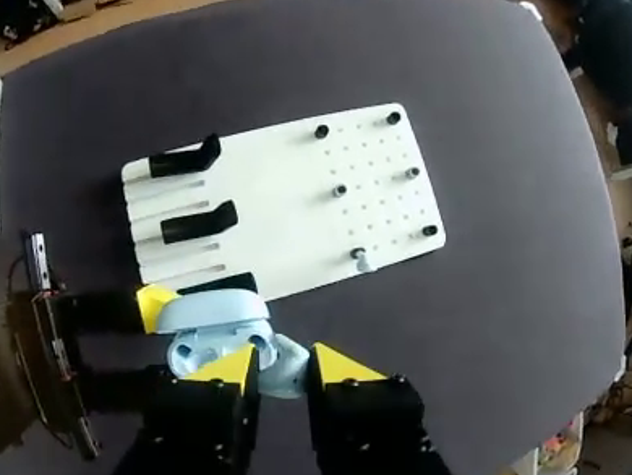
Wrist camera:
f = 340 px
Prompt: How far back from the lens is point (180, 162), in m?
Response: 0.280 m

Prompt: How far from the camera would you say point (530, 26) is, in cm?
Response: 42.0 cm

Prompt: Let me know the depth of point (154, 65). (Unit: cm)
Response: 31.1 cm

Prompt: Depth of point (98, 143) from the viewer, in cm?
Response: 29.4 cm

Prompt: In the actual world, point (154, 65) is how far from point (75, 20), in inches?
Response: 52.0 in

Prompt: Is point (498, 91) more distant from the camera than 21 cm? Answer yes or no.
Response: yes

